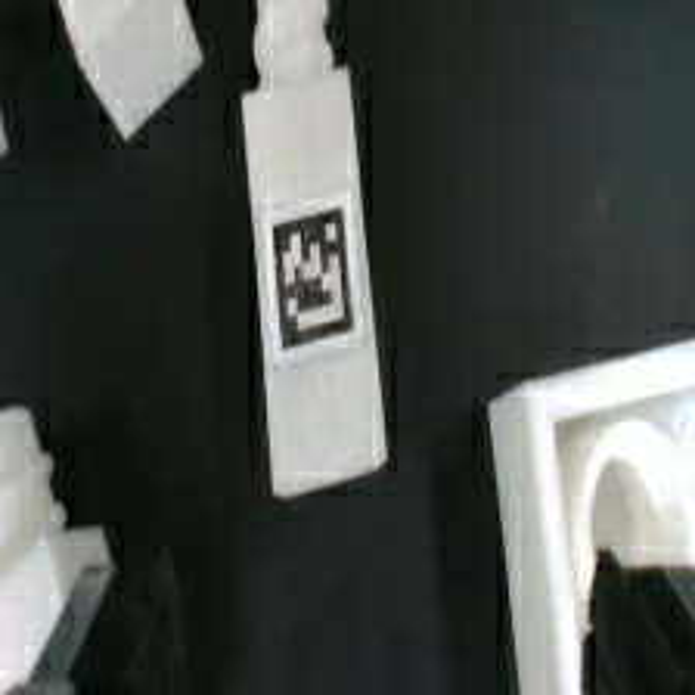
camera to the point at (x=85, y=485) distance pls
~15.5 centimetres.
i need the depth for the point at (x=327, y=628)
~15.2 centimetres.
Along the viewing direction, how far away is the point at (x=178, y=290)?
~16.2 centimetres.
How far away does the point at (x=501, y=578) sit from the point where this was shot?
~15.4 centimetres.
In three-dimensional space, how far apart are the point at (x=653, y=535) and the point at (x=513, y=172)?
~7.6 centimetres.
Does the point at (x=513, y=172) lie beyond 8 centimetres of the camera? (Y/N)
Y.
